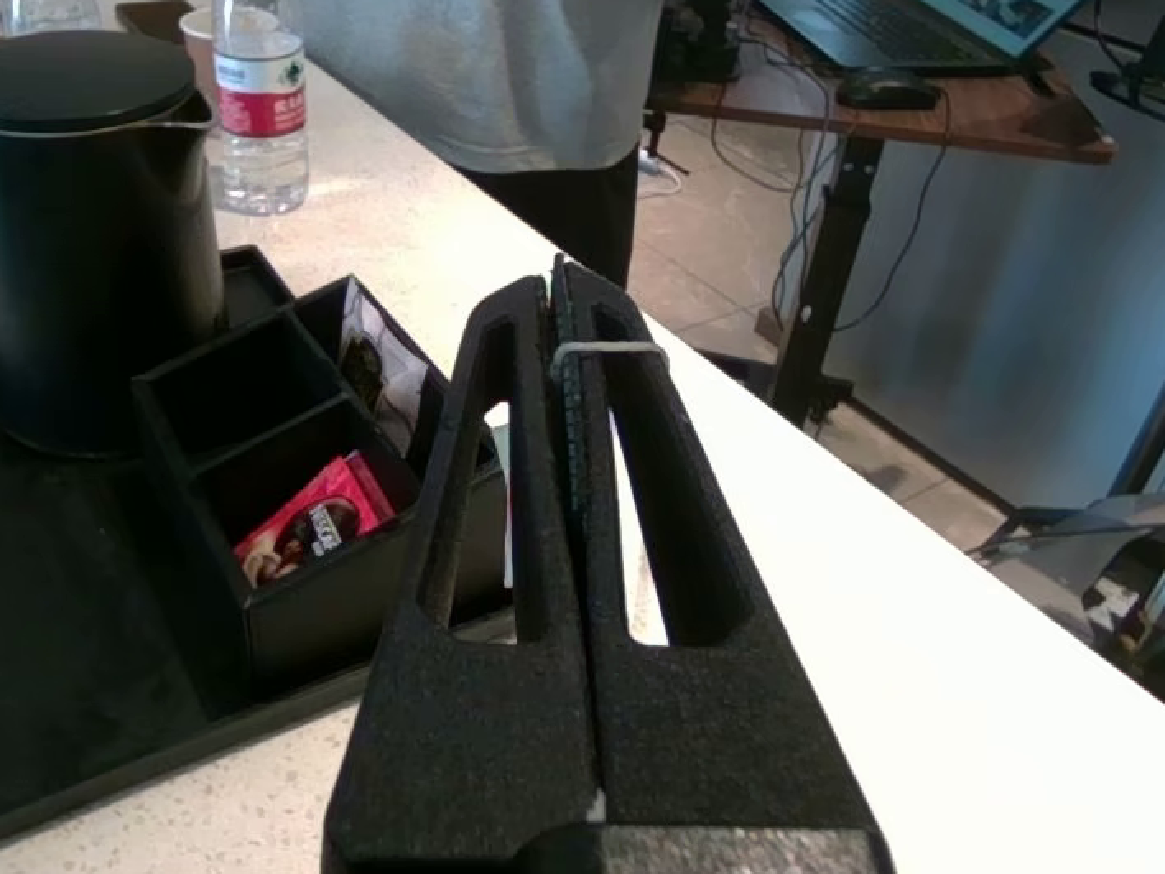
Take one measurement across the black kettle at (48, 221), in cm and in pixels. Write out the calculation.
Real size ≈ 21.4 cm
Edge pixels: (34, 35), (67, 454)
Apparent size = √((67 - 34)² + (454 - 35)²) = 420 px
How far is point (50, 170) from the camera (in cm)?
48.3
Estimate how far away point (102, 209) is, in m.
0.500
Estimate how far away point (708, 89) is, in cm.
123.0
